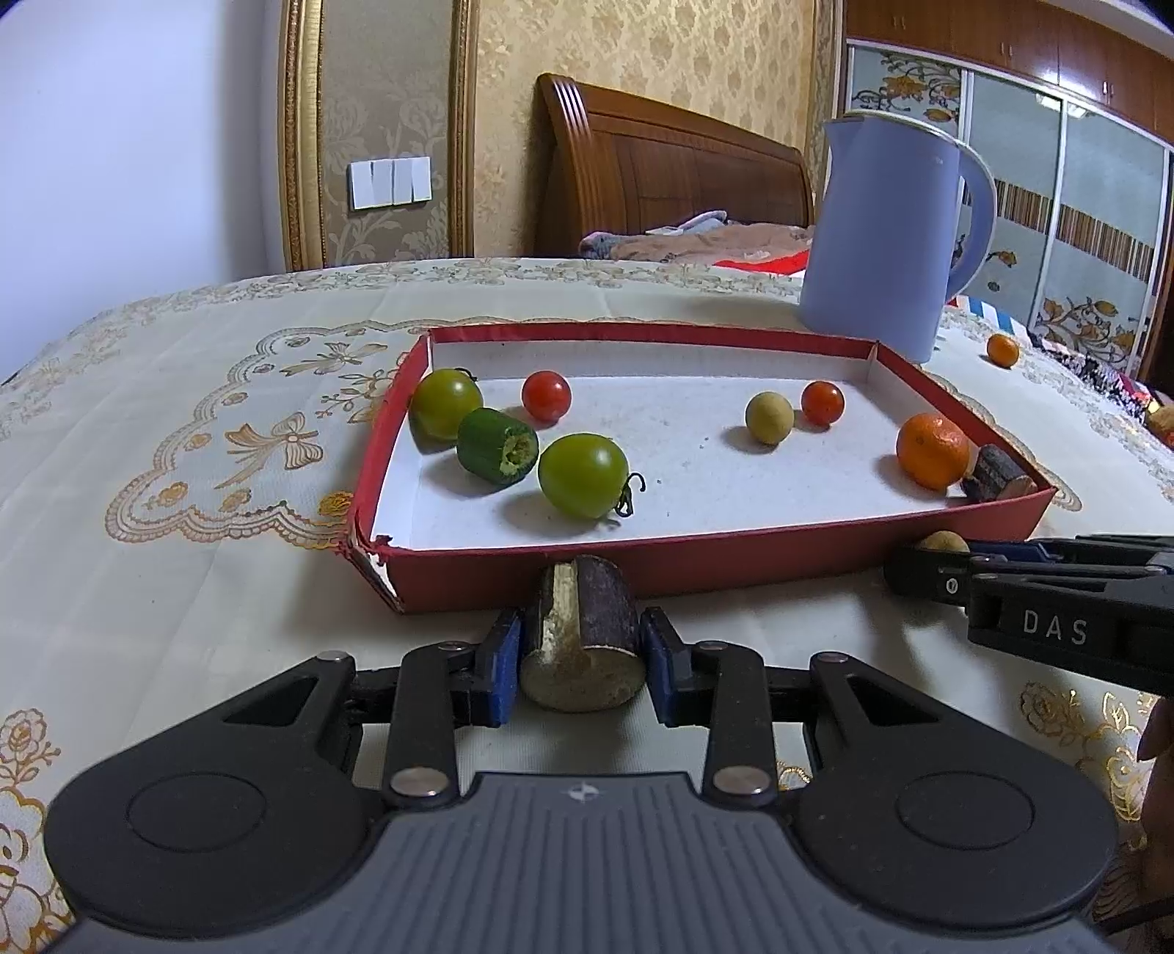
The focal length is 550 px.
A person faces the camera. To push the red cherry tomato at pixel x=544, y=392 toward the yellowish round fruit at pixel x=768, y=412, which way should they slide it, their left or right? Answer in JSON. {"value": "left"}
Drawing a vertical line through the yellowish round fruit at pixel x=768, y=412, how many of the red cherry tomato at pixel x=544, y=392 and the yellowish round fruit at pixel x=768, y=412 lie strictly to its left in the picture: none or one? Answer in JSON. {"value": "one"}
